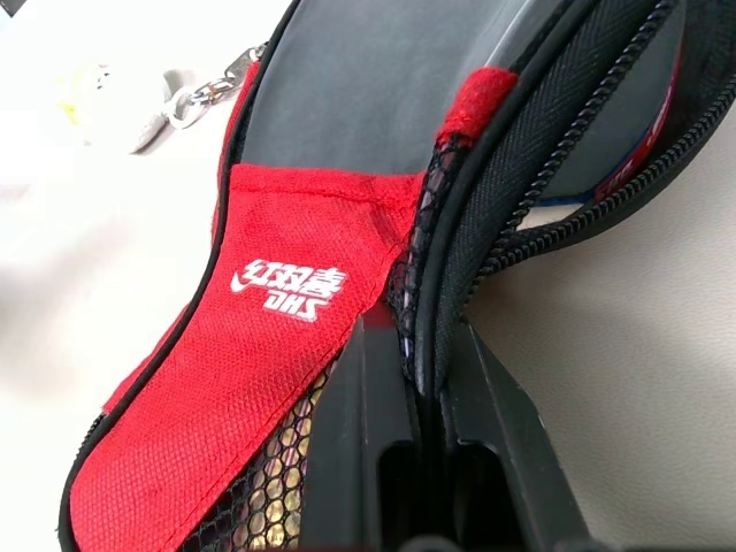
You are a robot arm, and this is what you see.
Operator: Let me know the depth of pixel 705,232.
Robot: 0.110 m
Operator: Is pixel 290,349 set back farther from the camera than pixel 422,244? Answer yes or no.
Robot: Yes
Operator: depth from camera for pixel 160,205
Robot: 0.234 m
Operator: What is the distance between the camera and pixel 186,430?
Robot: 0.106 m
